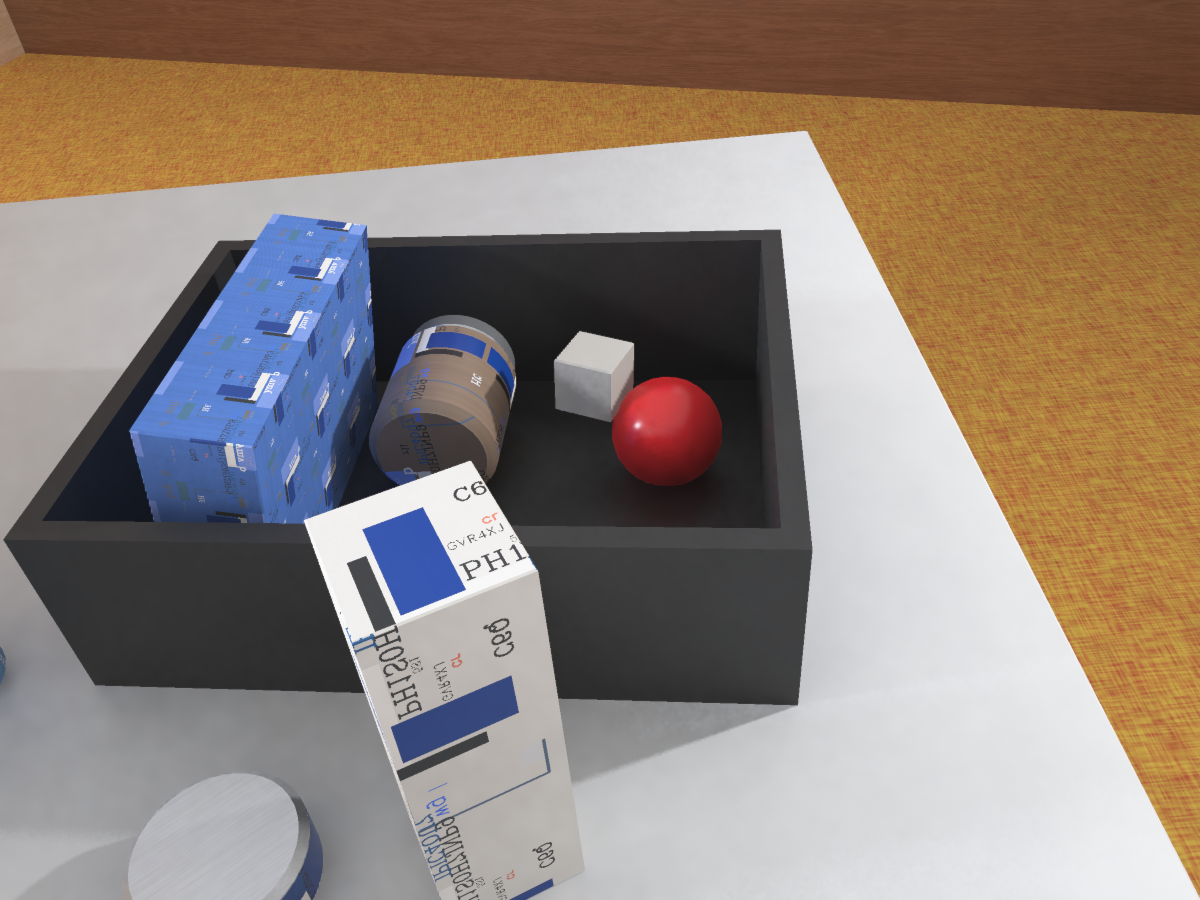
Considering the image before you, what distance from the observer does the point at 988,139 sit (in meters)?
3.011

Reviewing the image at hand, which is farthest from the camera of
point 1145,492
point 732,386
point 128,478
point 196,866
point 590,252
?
point 1145,492

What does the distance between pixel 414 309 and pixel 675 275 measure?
0.630 ft

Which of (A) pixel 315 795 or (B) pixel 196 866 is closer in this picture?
(B) pixel 196 866

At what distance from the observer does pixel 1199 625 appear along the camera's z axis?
1648 millimetres

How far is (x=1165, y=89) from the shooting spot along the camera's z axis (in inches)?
118.95

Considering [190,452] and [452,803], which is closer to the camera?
[452,803]

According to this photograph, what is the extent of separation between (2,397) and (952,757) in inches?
29.40

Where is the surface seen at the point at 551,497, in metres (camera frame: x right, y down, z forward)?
(-0.032, 0.032, 0.688)

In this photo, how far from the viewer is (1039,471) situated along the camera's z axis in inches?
76.43

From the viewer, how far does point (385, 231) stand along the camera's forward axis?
992 mm

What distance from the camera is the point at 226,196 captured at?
107.3 cm

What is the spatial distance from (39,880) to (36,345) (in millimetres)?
519

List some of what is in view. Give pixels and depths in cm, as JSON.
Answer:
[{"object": "jar", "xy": [445, 401], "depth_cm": 64.1}, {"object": "block", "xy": [593, 376], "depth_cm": 64.3}]

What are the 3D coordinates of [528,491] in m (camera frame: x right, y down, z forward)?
(-0.048, 0.028, 0.694)

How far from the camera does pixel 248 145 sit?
3.342 metres

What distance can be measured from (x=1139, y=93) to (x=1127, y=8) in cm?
25.6

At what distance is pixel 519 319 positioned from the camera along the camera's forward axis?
752 millimetres
